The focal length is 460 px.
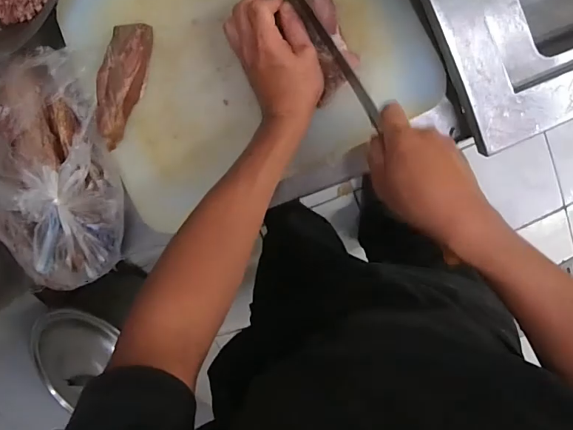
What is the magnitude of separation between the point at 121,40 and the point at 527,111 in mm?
432

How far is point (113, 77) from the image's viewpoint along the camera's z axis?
17.94 inches

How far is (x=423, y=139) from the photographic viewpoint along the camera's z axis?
14.23 inches

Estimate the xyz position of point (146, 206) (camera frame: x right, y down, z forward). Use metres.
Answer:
(-0.168, -0.007, 0.528)

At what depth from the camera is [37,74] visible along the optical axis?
467 millimetres

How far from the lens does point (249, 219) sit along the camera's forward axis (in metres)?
0.383

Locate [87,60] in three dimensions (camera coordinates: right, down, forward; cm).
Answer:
(-24.7, -17.9, 49.2)

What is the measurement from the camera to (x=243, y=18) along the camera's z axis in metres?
0.404

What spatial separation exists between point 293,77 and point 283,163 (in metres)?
0.081

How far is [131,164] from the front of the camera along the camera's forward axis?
1.704 feet

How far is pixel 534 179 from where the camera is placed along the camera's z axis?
1208mm

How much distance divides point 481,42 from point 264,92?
0.220 m

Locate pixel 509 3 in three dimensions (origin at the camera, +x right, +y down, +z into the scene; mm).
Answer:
(229, -209, 386)

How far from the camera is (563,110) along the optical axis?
1.284 feet

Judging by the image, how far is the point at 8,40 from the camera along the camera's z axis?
476mm

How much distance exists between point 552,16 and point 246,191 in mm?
672
